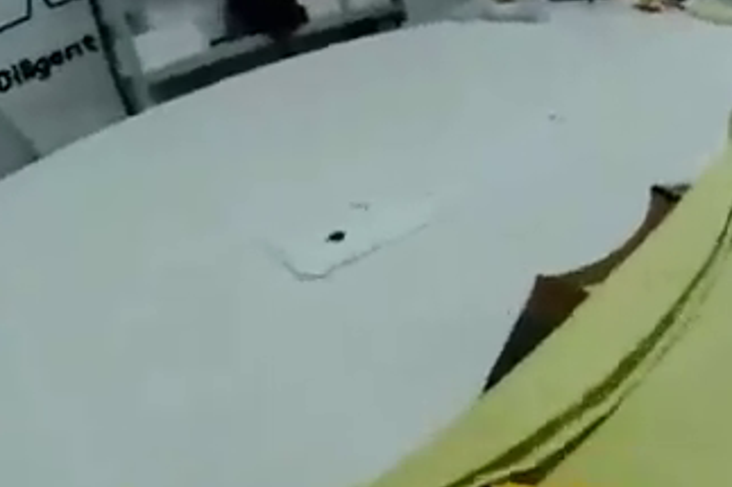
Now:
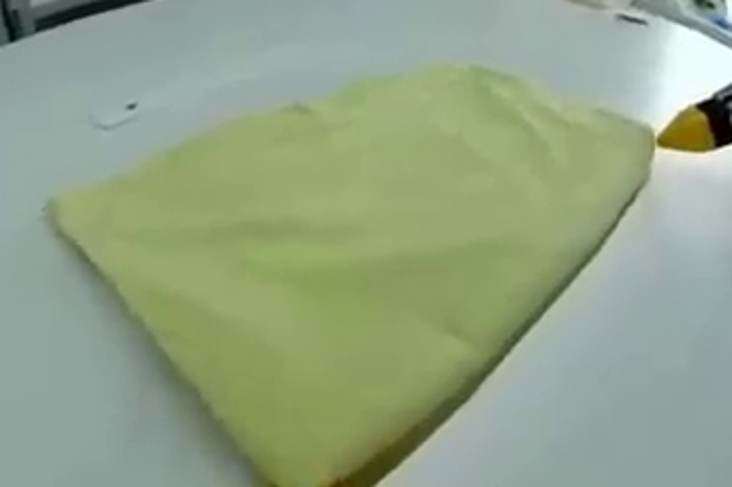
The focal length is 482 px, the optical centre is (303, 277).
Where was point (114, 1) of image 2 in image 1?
[236, 63]
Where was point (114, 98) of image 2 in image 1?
[297, 217]
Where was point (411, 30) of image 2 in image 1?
[625, 88]
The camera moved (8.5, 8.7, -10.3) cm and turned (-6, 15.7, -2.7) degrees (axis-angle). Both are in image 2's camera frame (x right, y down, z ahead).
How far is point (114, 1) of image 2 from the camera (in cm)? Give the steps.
Same point in image 1: (236, 63)
Lens distortion: too large to triangulate
Depth ≈ 190.0 cm
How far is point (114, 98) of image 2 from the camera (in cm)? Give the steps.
Same point in image 1: (297, 217)
Lens distortion: too large to triangulate
Depth ≈ 37.1 cm
